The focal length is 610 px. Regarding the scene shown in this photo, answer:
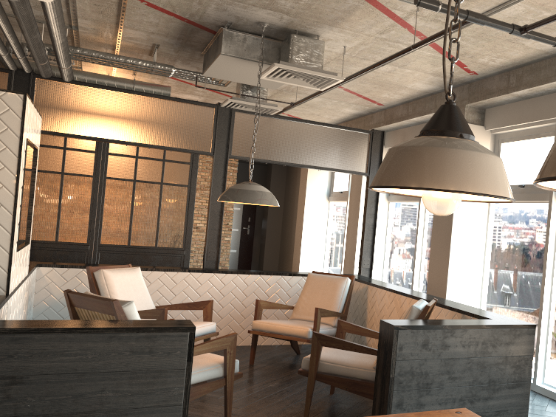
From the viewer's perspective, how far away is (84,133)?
24.9ft

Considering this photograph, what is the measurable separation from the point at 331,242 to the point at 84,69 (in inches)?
196

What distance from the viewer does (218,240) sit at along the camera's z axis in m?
7.92

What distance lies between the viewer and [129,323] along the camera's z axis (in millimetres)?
3686

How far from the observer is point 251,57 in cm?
594

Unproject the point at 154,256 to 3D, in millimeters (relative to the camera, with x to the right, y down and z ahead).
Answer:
(-1505, 631, 8795)

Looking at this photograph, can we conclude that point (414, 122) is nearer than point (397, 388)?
No

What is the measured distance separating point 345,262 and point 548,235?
4448mm

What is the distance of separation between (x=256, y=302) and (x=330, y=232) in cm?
566

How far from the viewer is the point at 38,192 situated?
8.49m

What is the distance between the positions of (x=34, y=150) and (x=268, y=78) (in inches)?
75.1

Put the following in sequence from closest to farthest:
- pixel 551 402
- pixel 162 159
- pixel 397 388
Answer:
1. pixel 397 388
2. pixel 551 402
3. pixel 162 159

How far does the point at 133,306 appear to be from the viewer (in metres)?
4.10

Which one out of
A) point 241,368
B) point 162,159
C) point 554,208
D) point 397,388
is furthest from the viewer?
point 162,159

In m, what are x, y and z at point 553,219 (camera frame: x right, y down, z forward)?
(2.55, 0.09, 5.42)

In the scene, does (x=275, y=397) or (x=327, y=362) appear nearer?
(x=327, y=362)

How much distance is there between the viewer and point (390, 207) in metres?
9.28

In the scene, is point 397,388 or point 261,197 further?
point 261,197

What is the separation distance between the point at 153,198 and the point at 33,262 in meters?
2.13

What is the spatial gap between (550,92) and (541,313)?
2122mm

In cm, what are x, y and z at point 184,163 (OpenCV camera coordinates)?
(-115, -59, 886)

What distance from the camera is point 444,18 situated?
4.62 m

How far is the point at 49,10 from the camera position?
477cm
